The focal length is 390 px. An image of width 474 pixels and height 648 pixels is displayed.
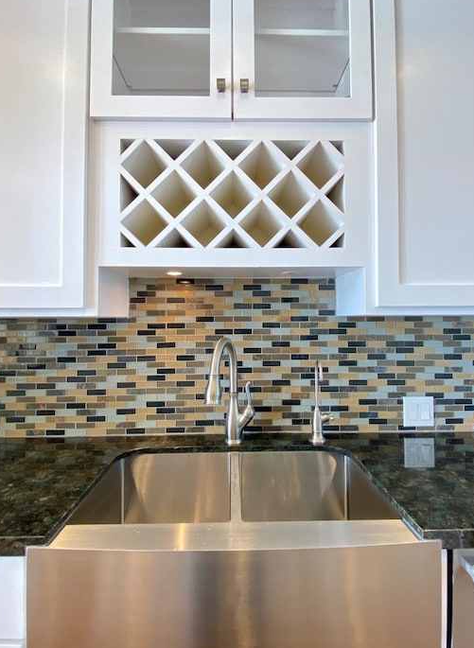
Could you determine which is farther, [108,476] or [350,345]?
[350,345]

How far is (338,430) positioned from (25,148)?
4.23 feet

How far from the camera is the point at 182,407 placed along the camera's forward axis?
1.34 metres

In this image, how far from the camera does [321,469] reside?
48.8 inches

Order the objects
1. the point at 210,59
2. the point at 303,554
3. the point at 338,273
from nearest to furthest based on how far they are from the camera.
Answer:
the point at 303,554 → the point at 210,59 → the point at 338,273

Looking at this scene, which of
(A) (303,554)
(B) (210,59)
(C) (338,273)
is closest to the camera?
(A) (303,554)

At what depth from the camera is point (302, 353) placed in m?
1.36

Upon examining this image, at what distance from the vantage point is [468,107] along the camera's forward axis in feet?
3.44

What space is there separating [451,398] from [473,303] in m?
0.46

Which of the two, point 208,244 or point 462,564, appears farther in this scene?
point 208,244

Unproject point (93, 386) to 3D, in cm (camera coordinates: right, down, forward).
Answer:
(-50, 21, 133)

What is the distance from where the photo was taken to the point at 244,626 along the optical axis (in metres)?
0.69

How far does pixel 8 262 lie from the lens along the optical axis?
101 cm

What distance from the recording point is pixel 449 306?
41.6 inches

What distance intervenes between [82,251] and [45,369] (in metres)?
0.53

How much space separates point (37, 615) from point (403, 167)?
1.28 m

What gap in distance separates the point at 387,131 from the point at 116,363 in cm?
109

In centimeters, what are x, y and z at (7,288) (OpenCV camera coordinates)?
(-61, -9, 101)

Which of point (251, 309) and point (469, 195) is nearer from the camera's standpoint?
point (469, 195)

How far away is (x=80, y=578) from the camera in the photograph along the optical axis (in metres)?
0.69

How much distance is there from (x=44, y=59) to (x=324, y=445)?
4.50ft

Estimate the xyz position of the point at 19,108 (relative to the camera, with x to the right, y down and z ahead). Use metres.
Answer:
(-0.58, -0.57, 1.00)

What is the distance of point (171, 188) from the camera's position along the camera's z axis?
110 centimetres
